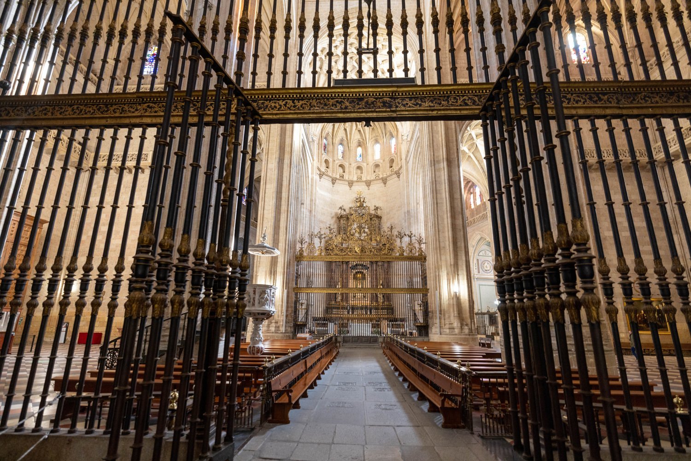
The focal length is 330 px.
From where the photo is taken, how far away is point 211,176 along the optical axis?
7.56 feet

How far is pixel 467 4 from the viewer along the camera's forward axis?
1419cm

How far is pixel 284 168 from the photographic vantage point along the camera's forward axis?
15.3m

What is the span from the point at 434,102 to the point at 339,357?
8985 mm

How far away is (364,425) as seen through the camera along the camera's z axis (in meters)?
3.27

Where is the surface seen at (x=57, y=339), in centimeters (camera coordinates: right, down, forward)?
(-218, 82, 249)

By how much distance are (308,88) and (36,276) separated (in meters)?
2.75

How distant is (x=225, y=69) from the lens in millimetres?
2836

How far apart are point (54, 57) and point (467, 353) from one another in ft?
25.0

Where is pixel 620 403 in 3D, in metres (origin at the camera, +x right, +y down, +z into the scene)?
(3.20, 2.01, 3.82)

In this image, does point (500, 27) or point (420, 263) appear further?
point (420, 263)

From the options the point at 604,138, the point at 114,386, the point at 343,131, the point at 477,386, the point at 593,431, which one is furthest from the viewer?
the point at 343,131

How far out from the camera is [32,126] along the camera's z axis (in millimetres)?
3029

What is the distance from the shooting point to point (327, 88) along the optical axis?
297 cm

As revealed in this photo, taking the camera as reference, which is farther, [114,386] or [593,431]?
[114,386]

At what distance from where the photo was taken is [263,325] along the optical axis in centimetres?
1311

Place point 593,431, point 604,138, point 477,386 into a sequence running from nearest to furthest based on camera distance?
1. point 593,431
2. point 477,386
3. point 604,138

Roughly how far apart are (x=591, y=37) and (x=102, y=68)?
441cm

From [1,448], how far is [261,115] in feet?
10.1

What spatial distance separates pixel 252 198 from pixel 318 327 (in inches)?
578

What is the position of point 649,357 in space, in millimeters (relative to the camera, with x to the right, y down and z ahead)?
(9757, 4076, 10547)

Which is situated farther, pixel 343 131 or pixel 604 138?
pixel 343 131

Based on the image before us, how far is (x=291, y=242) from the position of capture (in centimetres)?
1507
